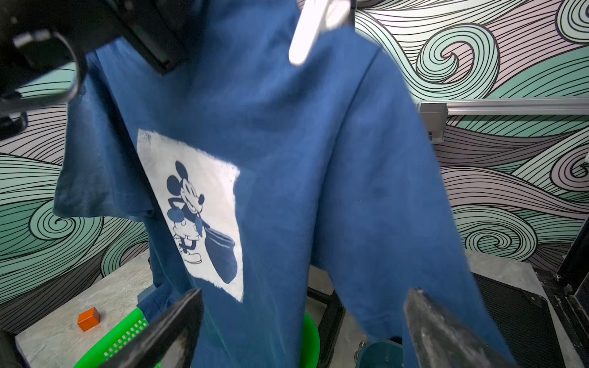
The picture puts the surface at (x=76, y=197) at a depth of 27.1 cm.
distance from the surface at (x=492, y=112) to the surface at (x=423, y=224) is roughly 52.5 cm
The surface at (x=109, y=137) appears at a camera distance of 24.0 cm.
